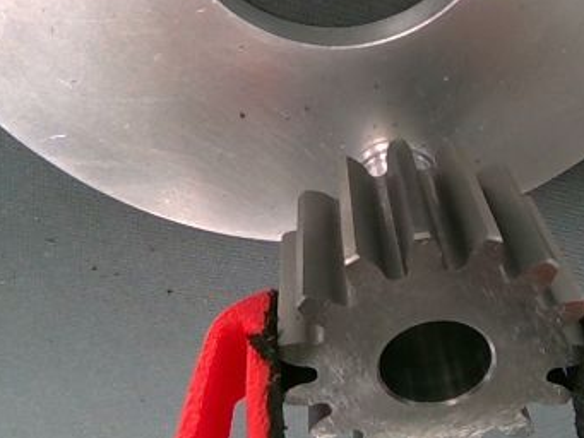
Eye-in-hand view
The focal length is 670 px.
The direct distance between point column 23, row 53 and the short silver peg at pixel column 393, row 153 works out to 6 cm.
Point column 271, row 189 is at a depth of 12 cm.
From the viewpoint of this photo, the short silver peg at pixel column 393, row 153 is 9 cm away.
